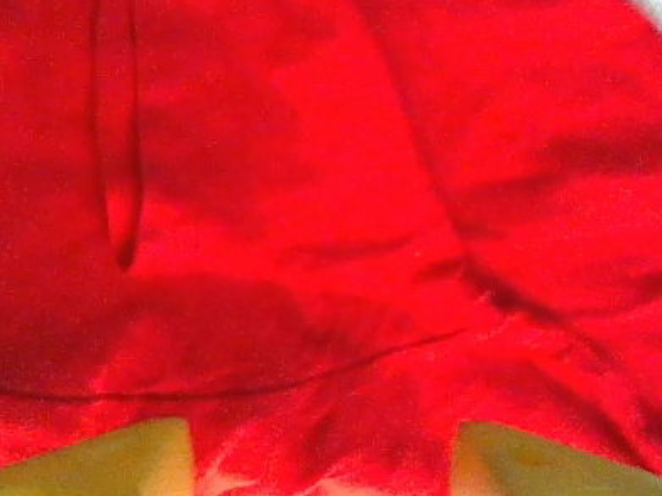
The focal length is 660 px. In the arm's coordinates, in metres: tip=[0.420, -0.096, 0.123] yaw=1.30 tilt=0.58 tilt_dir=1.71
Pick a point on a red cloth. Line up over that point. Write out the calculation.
Red cloth: at (234, 121)
Going straight down, the gripper lands at: (138, 267)
Offset right in the picture ~ 0.029 m
Offset up in the picture ~ 0.036 m
Picture right, in the arm's axes = (cos(yaw), sin(yaw)) = (cos(1.30), sin(1.30)) = (0.267, 0.964)
Picture up, in the arm's axes = (-sin(yaw), cos(yaw)) = (-0.964, 0.267)
Move = offset right * picture right + offset up * picture up = 0.029 * (0.267, 0.964) + 0.036 * (-0.964, 0.267) = (-0.027, 0.038) m
Target = tip + move = (0.420, -0.096) + (-0.027, 0.038) = (0.393, -0.058) m
Length of the move = sqrt((-0.027)**2 + 0.038**2) = 0.047 m
Lined up before the move (within 0.02 m)? 0.047 >= 0.02, so no
